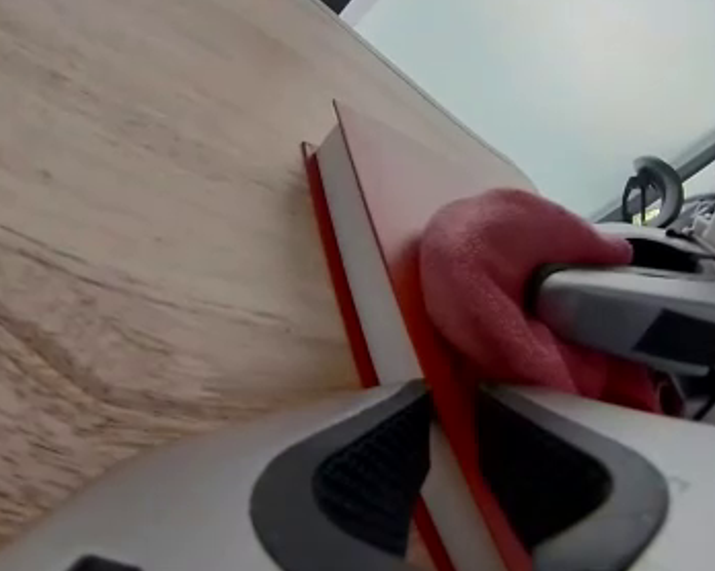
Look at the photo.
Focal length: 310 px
Tell me the distance from the camera to the point at (255, 251). (Unit: centimetres) Digits only.
=> 13.5
Which is closer: the point at (370, 46), the point at (504, 136)?
=> point at (370, 46)
Using depth, how far is the point at (255, 251) from the point at (311, 19) in centimetres? Digits only.
=> 31.2
